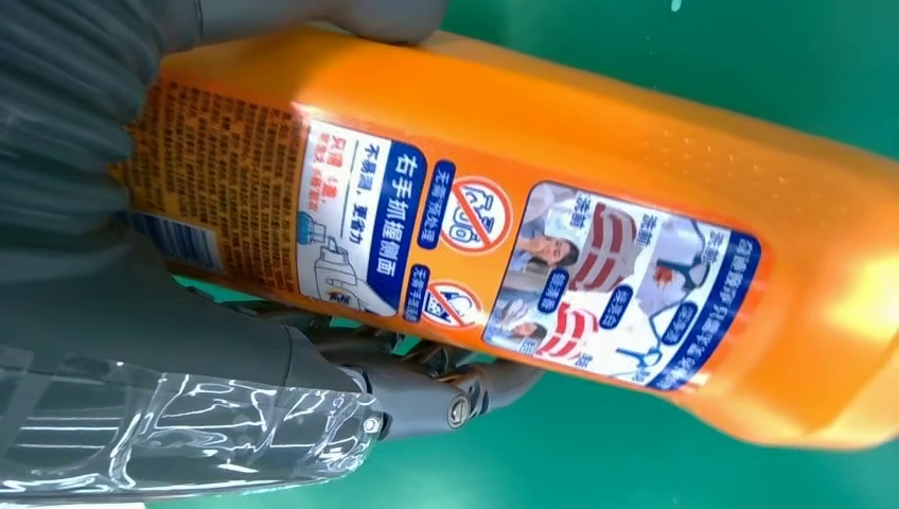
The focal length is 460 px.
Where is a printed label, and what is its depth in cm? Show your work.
Pixel: (364, 169)
Edge pixels: (298, 207), (413, 231)
Apparent span = √((413 - 298)² + (231 - 207)²) = 117 px
True span ≈ 2.7 cm
Depth = focal length · true span / apparent span = 460 · 2.7 / 117 = 10.6 cm
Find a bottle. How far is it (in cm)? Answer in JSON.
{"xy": [451, 191], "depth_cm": 9.9}
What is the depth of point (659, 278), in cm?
10.0
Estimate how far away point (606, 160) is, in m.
0.096
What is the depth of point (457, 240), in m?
0.102
